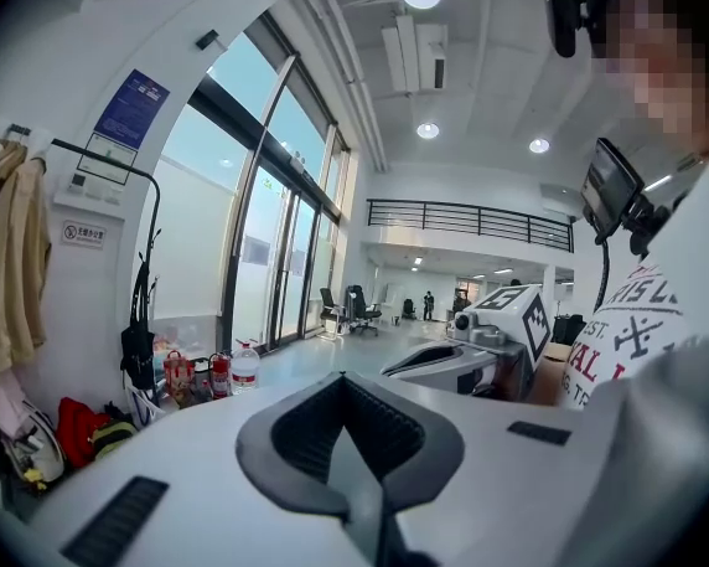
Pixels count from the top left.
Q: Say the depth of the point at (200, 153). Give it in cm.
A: 61.7 centimeters.
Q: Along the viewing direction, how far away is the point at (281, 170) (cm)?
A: 109.6 centimeters.
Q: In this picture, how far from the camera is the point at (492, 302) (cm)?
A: 18.6 centimeters.
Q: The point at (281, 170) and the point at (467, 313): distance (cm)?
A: 135.1 centimeters.
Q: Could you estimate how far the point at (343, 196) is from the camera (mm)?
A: 1972 millimeters.
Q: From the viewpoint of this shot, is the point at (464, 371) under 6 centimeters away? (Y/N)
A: N.
